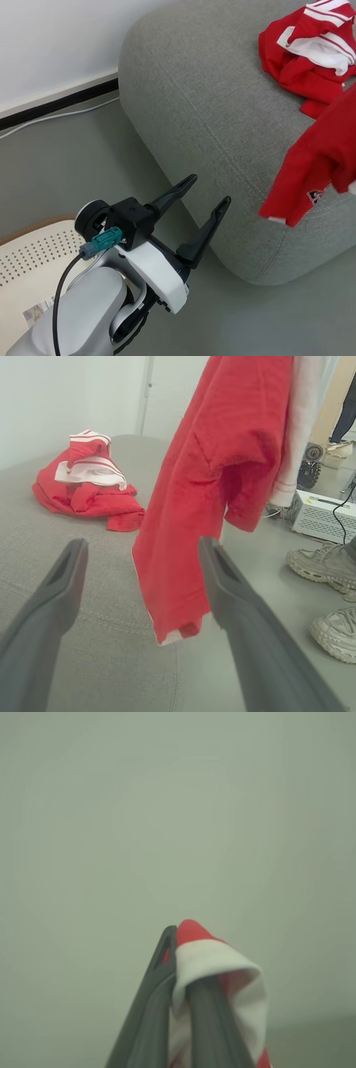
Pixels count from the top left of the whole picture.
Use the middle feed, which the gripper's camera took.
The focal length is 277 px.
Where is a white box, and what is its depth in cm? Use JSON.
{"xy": [326, 515], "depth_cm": 123.9}
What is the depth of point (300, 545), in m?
1.24
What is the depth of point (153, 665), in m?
0.33
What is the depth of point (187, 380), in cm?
144.4
